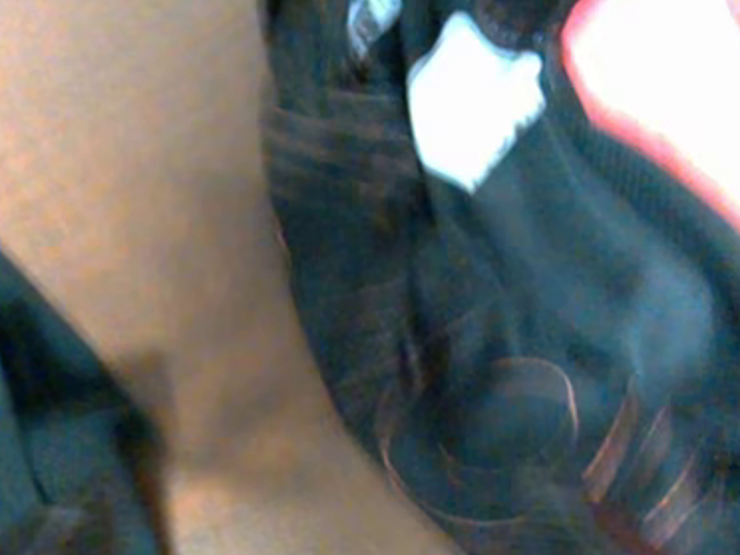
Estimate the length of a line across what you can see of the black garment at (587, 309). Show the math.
Actual size ≈ 10.0 cm
Edges: (388, 470), (711, 211)
Apparent size = √((711 - 388)² + (470 - 211)²) = 414 px
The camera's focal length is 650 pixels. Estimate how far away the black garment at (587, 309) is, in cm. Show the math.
Depth = focal length · actual size / apparent size = 650 · 10.0 / 414 = 15.7 cm
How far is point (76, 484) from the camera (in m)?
0.16
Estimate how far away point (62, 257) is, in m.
0.19
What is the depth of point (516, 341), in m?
0.15
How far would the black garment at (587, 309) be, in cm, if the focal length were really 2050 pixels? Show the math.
Depth = focal length · actual size / apparent size = 2050 · 10.0 / 414 = 49.5 cm
